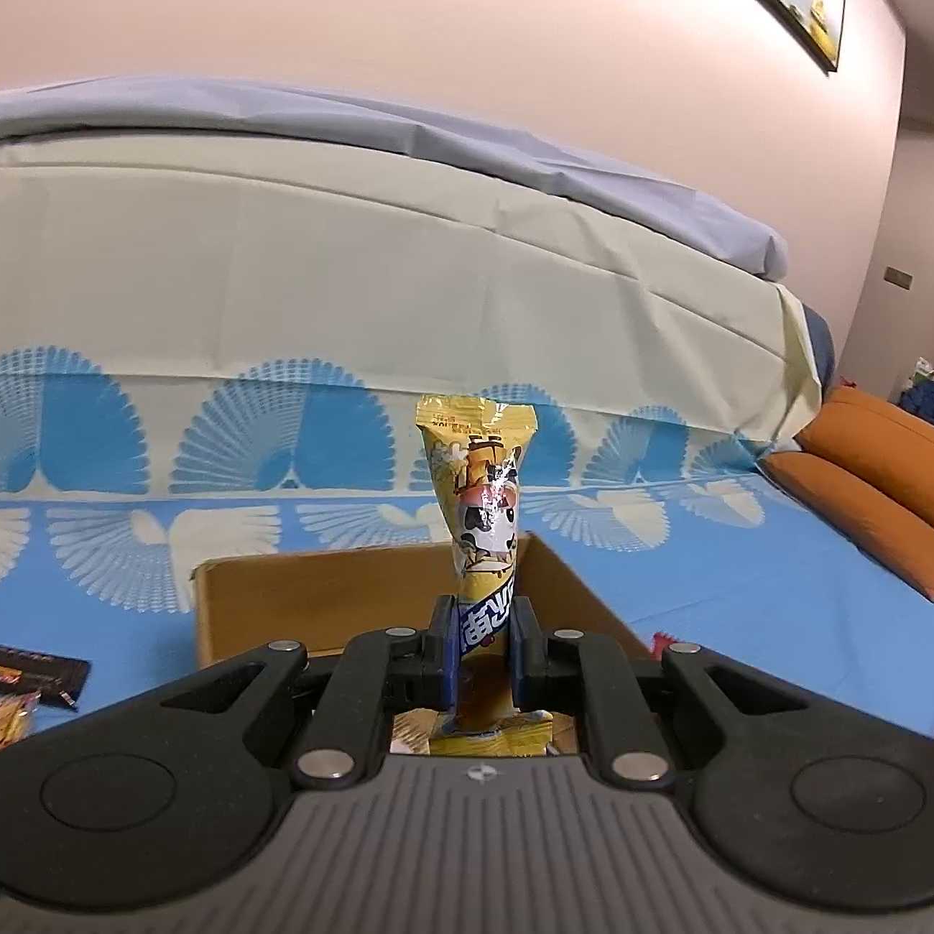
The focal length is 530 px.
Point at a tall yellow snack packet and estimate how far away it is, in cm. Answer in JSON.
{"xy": [474, 439], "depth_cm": 15.7}
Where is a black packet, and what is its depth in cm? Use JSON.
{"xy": [52, 672], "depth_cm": 29.7}
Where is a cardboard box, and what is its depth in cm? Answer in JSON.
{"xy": [315, 598], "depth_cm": 37.7}
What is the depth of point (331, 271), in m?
0.543
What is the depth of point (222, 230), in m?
0.463
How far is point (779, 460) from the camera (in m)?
1.095
